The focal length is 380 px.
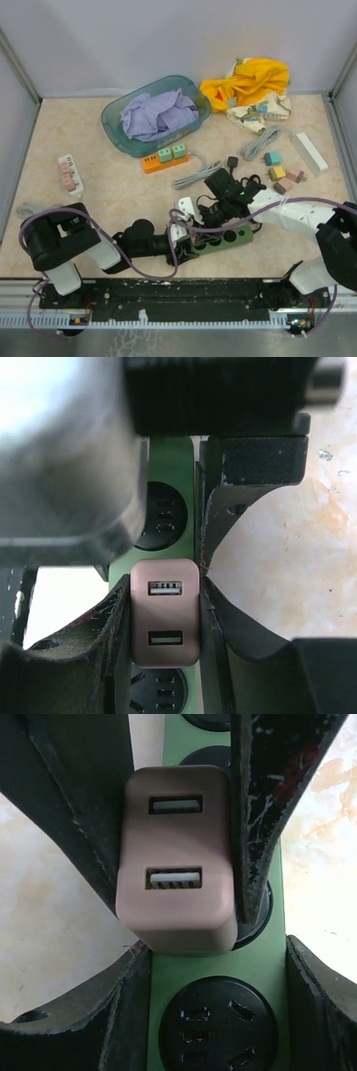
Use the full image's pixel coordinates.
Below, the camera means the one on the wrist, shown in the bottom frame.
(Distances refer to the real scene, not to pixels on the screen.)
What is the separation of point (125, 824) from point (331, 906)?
0.12 metres

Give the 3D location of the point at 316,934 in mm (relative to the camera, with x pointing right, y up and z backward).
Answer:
(63, -19, -167)

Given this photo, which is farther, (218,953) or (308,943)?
(308,943)

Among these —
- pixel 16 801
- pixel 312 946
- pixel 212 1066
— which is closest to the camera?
pixel 16 801

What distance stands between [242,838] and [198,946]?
37 millimetres

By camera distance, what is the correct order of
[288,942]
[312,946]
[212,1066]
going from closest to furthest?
1. [212,1066]
2. [288,942]
3. [312,946]

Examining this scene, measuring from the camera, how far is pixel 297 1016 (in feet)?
0.36

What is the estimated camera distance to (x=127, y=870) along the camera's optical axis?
0.09 m

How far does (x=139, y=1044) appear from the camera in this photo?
112 mm

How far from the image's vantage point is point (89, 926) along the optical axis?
0.17 meters

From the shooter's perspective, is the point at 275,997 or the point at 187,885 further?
the point at 275,997

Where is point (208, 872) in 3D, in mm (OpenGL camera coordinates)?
(7, 4, -82)

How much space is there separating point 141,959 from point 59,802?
0.06 meters

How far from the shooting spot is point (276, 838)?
2.89 inches

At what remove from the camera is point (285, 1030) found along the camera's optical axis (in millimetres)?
115

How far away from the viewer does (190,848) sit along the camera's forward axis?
8.4cm

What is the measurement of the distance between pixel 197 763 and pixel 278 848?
4.7 centimetres

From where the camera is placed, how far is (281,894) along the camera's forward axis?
132 mm

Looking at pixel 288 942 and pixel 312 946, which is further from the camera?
pixel 312 946

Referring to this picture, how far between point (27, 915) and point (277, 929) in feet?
0.36

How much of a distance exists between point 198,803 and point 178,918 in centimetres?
2.8

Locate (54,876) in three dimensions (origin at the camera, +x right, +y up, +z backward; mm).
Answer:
(-56, 7, -180)

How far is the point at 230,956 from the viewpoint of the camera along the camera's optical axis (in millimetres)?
124
